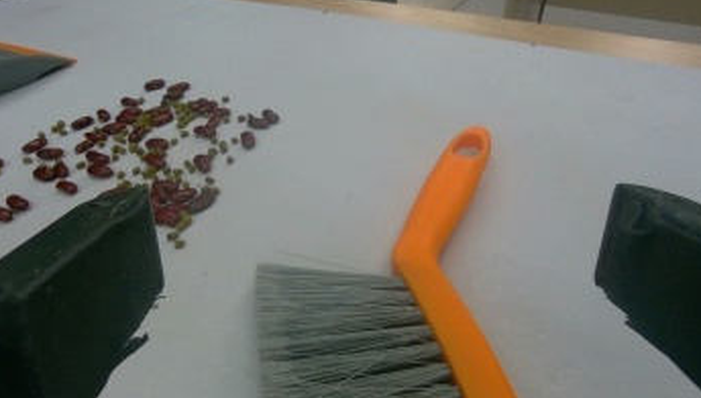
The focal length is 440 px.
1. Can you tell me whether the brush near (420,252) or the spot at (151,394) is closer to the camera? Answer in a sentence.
Comparing how far the brush near (420,252) and the spot at (151,394) are from the camera, the nearer is the spot at (151,394).
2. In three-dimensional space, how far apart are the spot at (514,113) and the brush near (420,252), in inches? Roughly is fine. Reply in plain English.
Straight-line distance, the spot at (514,113) to the brush near (420,252): 6 inches.
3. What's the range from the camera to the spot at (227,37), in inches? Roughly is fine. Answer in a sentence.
The z-distance from the camera to the spot at (227,37) is 16 inches.
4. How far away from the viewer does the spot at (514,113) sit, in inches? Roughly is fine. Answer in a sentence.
Looking through the camera, the spot at (514,113) is about 11 inches away.
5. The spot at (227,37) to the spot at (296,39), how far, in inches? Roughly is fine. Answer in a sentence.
Measured in 3D, the distance from the spot at (227,37) to the spot at (296,39) is 3 inches.
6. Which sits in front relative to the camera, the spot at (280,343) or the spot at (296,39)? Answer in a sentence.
Comparing how far the spot at (280,343) and the spot at (296,39) are from the camera, the nearer is the spot at (280,343).
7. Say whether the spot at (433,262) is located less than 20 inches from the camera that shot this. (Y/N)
Y.
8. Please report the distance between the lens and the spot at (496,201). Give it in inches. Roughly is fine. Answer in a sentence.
The estimated depth of the spot at (496,201) from the camera is 9 inches.
